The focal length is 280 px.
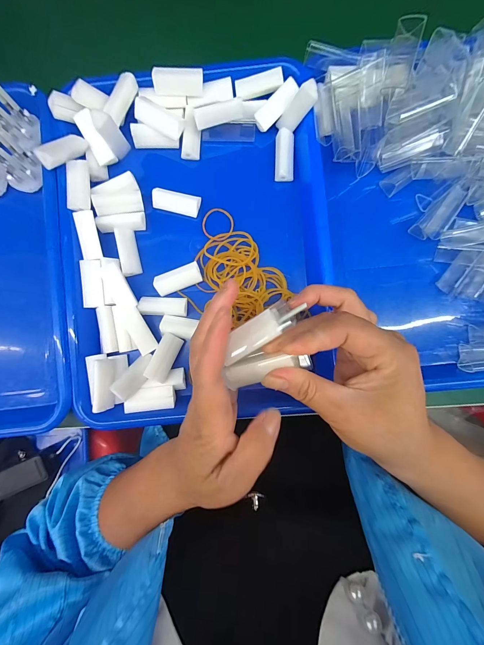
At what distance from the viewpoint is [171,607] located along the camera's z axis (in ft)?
0.534

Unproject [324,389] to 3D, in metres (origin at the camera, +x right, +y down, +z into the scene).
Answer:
(0.050, 0.041, 0.173)

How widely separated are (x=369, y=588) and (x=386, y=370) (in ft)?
0.422

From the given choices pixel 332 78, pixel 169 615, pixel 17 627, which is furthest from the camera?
pixel 332 78

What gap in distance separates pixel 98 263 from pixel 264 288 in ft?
0.535

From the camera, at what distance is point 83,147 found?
263mm

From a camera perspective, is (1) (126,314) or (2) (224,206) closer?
(1) (126,314)

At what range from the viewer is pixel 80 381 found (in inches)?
9.91

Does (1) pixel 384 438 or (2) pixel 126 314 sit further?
(2) pixel 126 314

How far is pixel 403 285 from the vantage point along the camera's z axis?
0.295 meters

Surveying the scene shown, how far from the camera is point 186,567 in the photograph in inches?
7.12

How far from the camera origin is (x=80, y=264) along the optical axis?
260 millimetres

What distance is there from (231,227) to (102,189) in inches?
5.12

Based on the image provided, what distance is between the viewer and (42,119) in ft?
0.858

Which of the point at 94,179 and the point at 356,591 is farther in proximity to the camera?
the point at 94,179

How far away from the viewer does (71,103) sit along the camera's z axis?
9.81 inches

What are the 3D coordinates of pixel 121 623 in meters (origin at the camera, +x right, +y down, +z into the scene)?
(-0.062, 0.155, 0.143)

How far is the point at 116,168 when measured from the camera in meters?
0.285

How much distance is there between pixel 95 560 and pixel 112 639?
114mm

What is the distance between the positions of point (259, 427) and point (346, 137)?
29.1 centimetres

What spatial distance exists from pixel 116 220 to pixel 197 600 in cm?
30.5

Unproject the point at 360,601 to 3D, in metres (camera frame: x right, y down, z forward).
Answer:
(0.068, 0.160, 0.164)

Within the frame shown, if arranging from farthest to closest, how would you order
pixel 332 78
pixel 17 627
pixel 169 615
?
pixel 332 78, pixel 17 627, pixel 169 615
